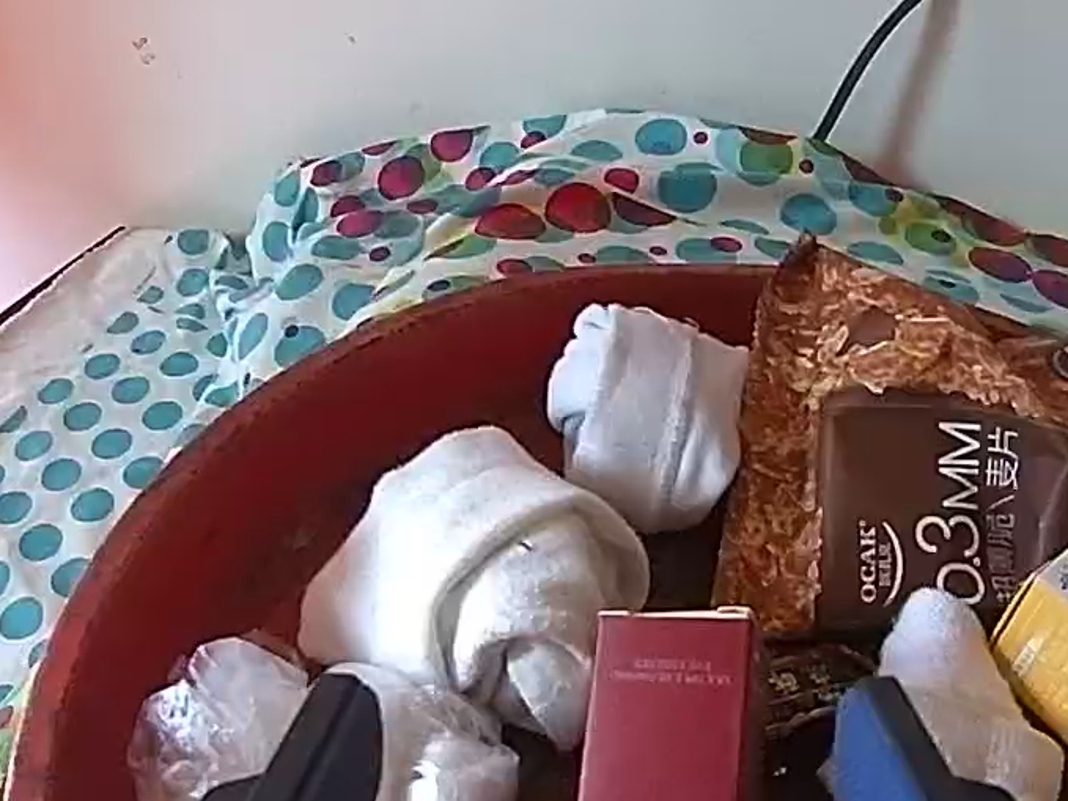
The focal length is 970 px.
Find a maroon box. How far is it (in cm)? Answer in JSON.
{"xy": [662, 786], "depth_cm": 15.6}
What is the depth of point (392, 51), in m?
0.507
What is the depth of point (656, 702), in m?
0.164
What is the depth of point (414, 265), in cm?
36.6
